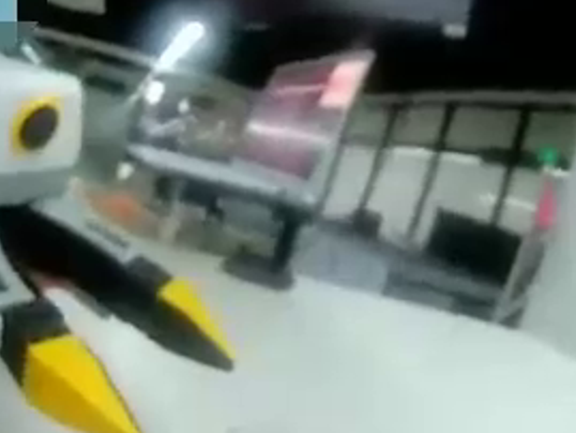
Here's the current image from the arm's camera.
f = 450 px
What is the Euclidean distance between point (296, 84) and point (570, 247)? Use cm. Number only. 317.0
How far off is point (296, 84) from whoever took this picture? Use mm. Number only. 862
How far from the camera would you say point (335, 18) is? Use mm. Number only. 724
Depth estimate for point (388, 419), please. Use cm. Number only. 31.2
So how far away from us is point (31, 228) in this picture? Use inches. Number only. 7.4
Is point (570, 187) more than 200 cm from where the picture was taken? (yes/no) yes
